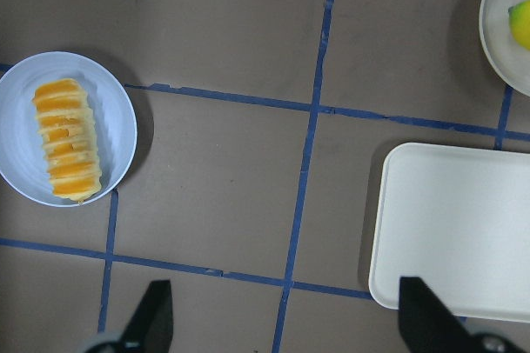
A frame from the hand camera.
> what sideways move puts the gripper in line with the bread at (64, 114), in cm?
left: 24.4
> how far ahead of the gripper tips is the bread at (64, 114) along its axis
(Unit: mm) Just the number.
343
